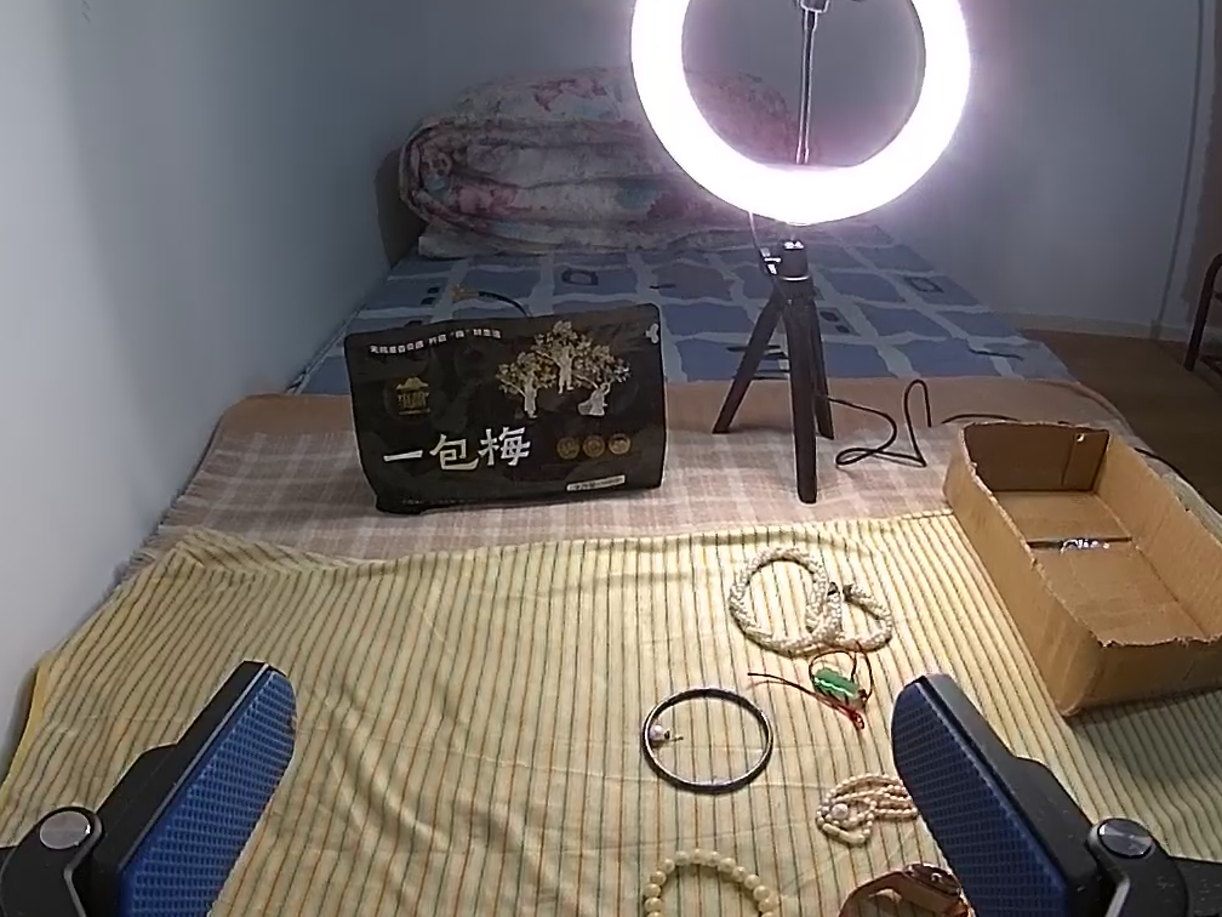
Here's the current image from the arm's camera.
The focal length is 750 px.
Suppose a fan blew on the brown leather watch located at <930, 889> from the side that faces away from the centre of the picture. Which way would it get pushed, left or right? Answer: Left
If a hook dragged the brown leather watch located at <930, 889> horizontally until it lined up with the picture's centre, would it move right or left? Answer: Left
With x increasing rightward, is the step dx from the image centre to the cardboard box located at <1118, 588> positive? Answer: Yes
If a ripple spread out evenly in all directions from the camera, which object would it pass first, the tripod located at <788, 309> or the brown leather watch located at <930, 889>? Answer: The brown leather watch
